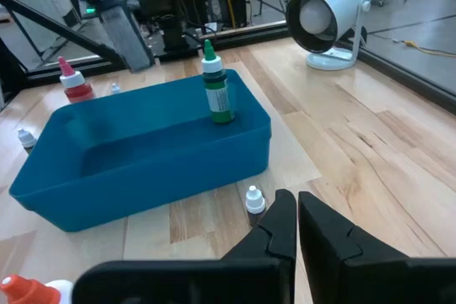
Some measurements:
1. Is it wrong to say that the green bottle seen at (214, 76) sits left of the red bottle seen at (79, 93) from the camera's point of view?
Yes
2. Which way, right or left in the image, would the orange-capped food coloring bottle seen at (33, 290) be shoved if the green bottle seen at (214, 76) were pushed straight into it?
Left
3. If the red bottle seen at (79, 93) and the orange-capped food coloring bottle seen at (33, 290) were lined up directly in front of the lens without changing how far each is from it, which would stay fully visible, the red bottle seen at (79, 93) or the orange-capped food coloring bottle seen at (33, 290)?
The orange-capped food coloring bottle
